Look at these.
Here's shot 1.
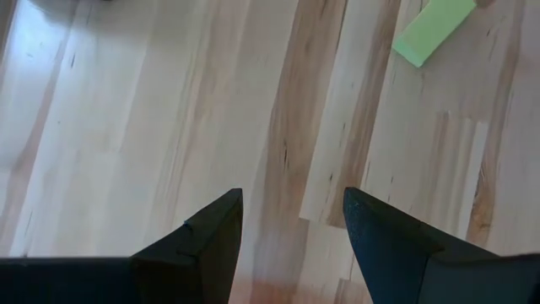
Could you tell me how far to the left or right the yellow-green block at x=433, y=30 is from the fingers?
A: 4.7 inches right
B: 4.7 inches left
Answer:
A
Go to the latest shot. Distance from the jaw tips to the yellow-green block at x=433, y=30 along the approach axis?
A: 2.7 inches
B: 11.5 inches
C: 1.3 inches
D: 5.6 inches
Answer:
D
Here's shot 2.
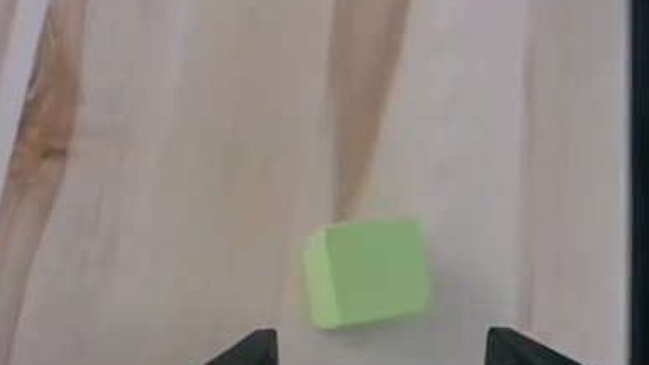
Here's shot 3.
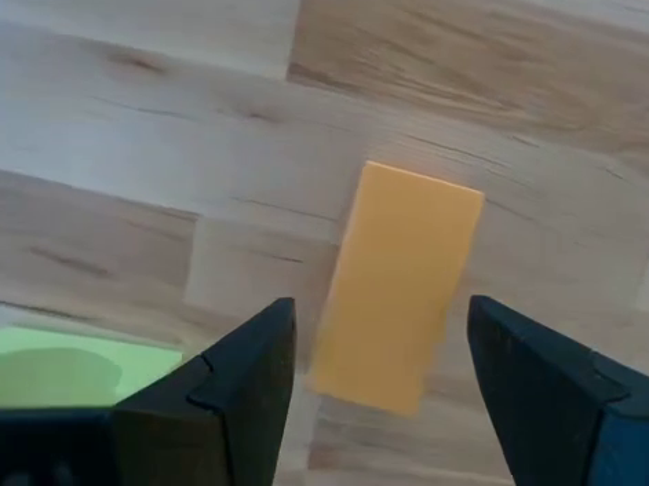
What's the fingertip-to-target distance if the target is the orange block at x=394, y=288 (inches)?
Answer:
0.4 inches.
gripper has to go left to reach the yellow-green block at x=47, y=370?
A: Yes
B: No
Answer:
A
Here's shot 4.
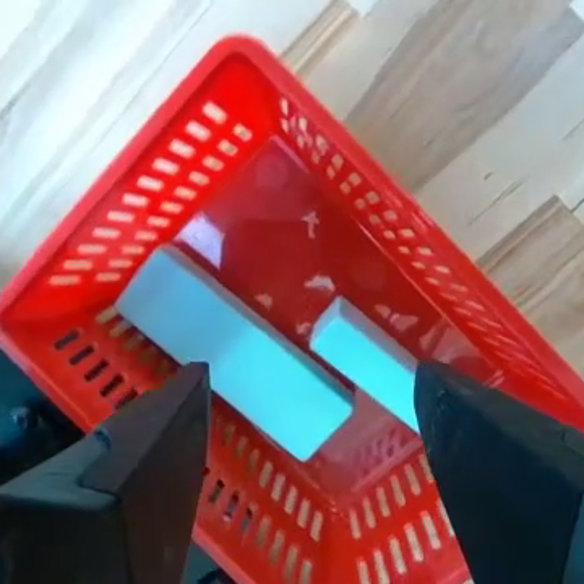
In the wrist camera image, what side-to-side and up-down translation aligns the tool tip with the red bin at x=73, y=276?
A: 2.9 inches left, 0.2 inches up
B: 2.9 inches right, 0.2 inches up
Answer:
A
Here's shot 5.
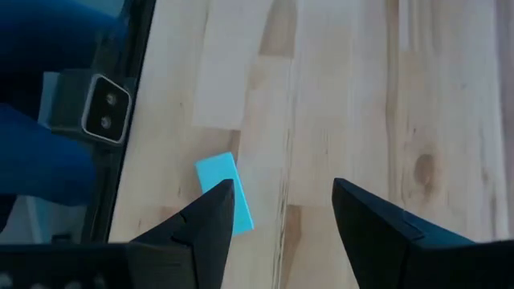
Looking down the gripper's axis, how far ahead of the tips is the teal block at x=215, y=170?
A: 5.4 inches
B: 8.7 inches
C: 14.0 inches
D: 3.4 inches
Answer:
D
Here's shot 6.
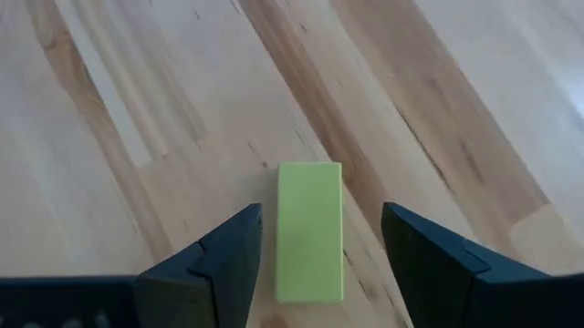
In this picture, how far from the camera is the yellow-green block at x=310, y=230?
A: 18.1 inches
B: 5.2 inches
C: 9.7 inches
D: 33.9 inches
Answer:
B
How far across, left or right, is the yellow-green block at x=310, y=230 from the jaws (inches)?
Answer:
0.2 inches left.
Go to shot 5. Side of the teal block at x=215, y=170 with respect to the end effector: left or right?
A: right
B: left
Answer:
B
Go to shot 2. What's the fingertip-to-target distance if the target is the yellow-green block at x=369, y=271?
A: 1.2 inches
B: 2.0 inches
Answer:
B
